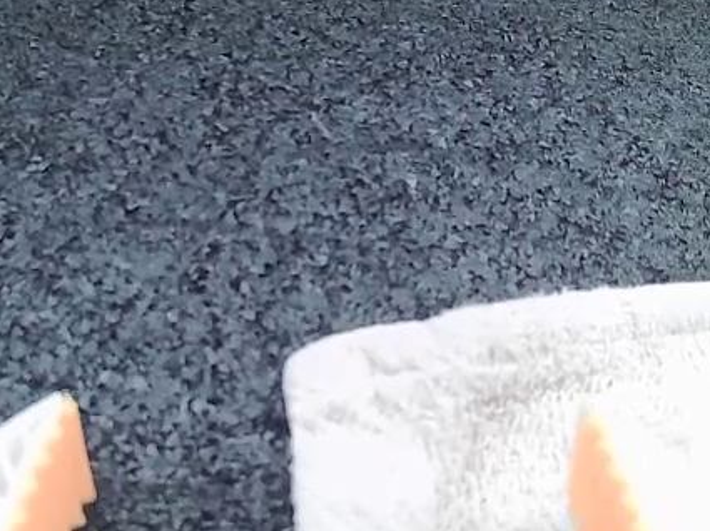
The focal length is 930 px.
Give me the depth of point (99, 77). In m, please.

The camera is 0.143 meters from point (99, 77).

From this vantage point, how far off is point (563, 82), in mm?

Around 159 millimeters.

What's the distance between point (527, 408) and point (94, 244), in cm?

Roughly 6.6 centimeters in a straight line.

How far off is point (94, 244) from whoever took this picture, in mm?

Around 130 millimeters.

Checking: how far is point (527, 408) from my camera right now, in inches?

Close to 4.9 inches.

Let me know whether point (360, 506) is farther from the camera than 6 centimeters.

yes

